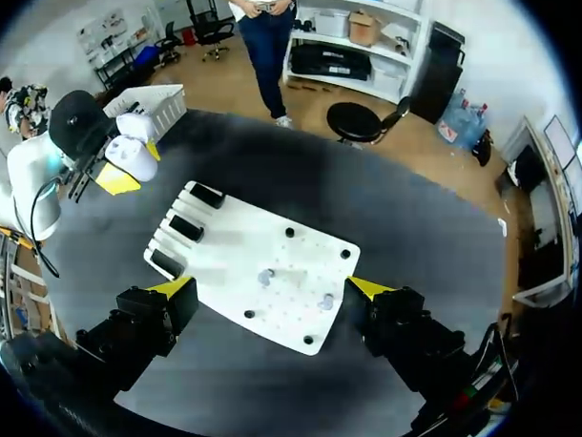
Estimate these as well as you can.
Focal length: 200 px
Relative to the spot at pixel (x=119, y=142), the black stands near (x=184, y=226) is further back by 15.5 centimeters.
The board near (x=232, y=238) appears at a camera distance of 27.6 centimeters.
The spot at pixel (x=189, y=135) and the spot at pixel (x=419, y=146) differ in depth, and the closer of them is the spot at pixel (x=189, y=135).
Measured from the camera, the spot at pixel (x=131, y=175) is 11.3 centimeters away.
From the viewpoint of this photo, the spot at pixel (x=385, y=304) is 7.2 centimeters away.
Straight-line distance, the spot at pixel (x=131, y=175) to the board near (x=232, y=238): 17.7 centimeters.
